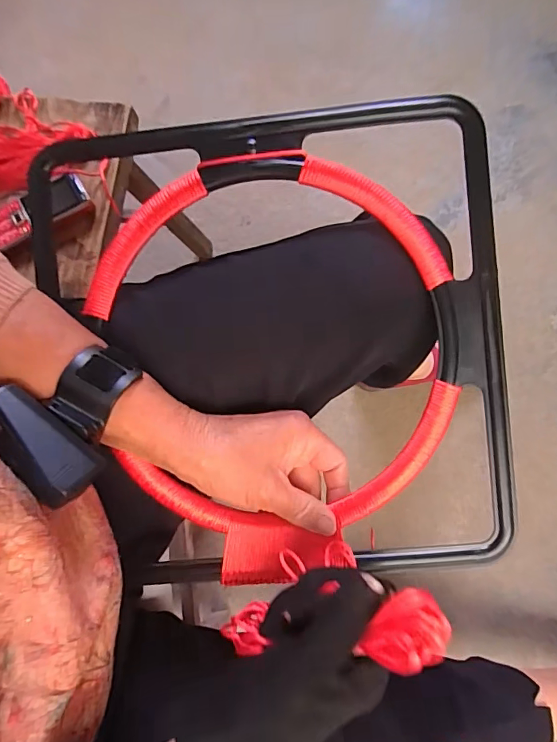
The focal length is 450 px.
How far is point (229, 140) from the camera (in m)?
0.314
